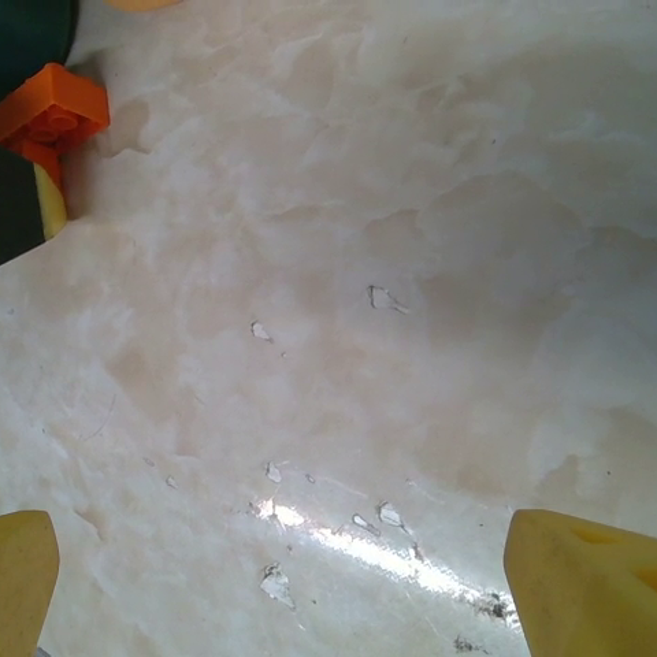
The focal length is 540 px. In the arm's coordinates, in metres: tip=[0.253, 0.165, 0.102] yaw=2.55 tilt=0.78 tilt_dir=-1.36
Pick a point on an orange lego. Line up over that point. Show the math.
Orange lego: pixel (56, 110)
Spot straight below the gripper: (449, 461)
Error right in the picture ≈ -0.171 m
Error up in the picture ≈ 0.150 m
Picture right, in the arm's axes = (cos(yaw), sin(yaw)) = (cos(2.55), sin(2.55)) = (-0.830, 0.558)
Picture up, in the arm's axes = (-sin(yaw), cos(yaw)) = (-0.558, -0.830)
Move = error right · picture right + error up · picture up = -0.171 · (-0.830, 0.558) + 0.150 · (-0.558, -0.830) = (0.058, -0.220) m
Target = tip + move = (0.253, 0.165) + (0.058, -0.220) = (0.311, -0.055) m
Length of the move = √(0.058² + (-0.220)²) = 0.228 m
Lined up already (within 0.02 m)? 0.228 ≥ 0.02, so no
